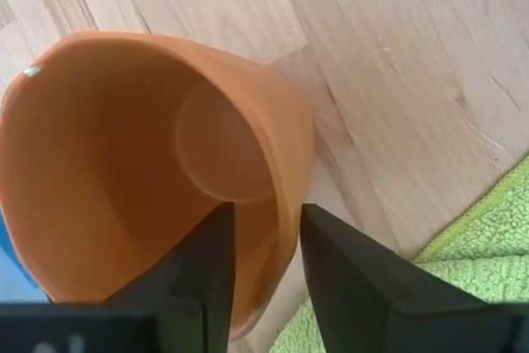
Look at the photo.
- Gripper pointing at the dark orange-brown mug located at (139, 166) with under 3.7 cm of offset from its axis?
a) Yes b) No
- b
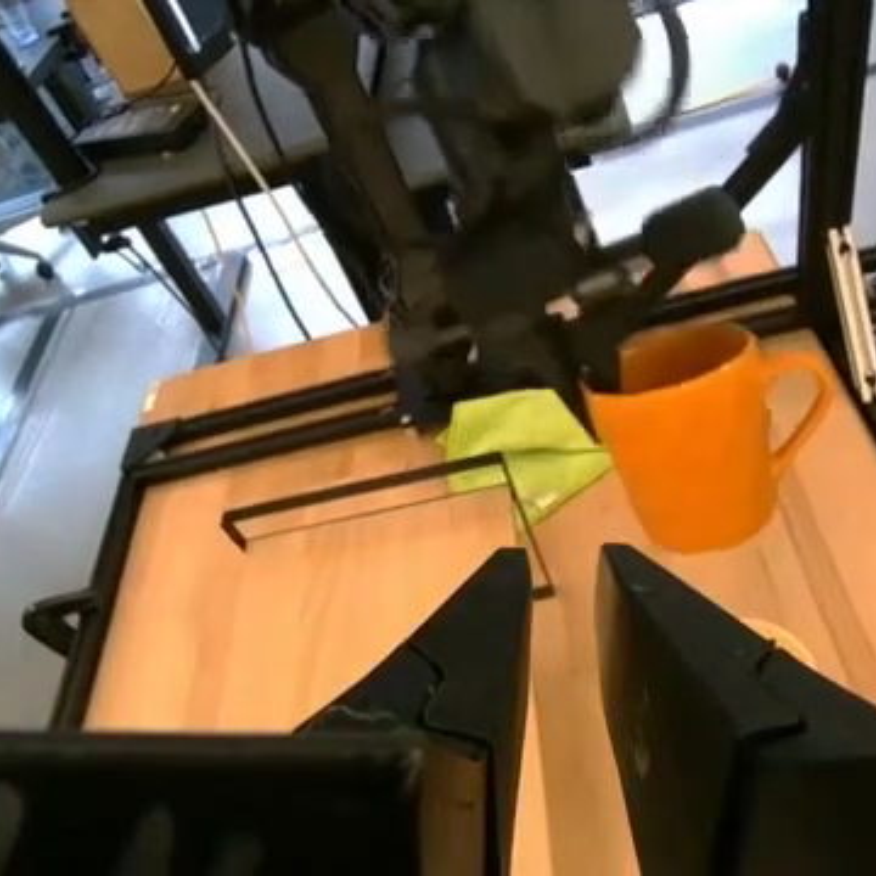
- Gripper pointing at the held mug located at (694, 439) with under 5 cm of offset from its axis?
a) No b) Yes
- a
